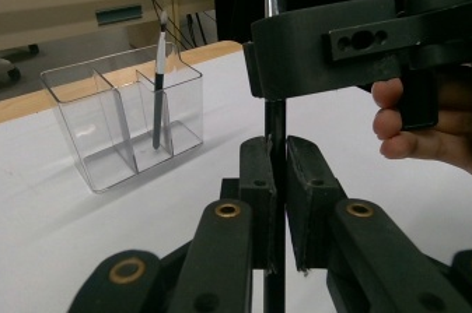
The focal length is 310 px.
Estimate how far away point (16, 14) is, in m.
1.162
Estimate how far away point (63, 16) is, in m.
1.264
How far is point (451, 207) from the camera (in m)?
0.296
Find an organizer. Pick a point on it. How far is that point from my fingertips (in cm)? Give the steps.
Where the fingertips would meet: pixel (271, 165), depth ≈ 11.4 cm
Organizer: pixel (100, 113), depth ≈ 24.4 cm
Ahead = object depth − fingertip depth = 24.4 − 11.4 = 13.0 cm
Right of the fingertips ≈ -12.6 cm
Down from the fingertips ≈ -3.2 cm
Distance = √(ahead² + right² + down²) = √(13.0² + (-12.6)² + (-3.2)²) = 18.4 cm
